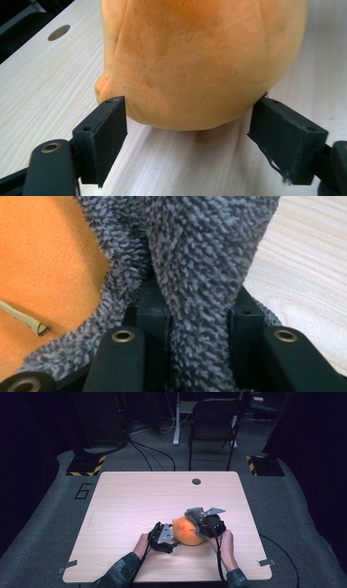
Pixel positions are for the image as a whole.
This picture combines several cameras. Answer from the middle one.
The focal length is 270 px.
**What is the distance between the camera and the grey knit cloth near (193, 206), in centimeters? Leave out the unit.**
7.1

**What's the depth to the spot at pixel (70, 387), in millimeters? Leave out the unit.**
68

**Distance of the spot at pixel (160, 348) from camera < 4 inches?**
Yes.

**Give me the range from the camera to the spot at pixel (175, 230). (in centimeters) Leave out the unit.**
7.4

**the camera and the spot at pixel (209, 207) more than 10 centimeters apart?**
No.

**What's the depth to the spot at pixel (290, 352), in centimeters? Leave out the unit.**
6.7

